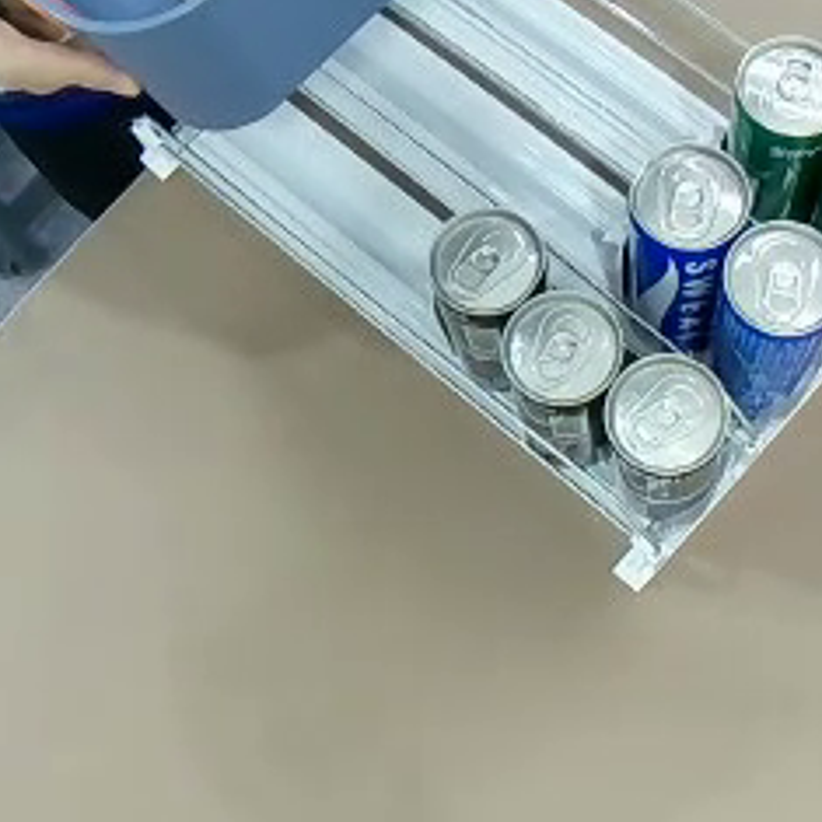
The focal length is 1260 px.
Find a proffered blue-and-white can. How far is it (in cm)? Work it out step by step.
Pixel: (694, 190)
Edge pixels: (631, 229), (721, 257)
Apparent size = √((721 - 631)² + (257 - 229)²) = 94 px
Physical size ≈ 4.0 cm
Distance from the camera = focal length × physical size / apparent size = 1260 × 4.0 / 94 = 53.6 cm
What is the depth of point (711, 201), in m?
0.515
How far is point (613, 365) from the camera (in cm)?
52.2
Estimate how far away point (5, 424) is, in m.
0.678
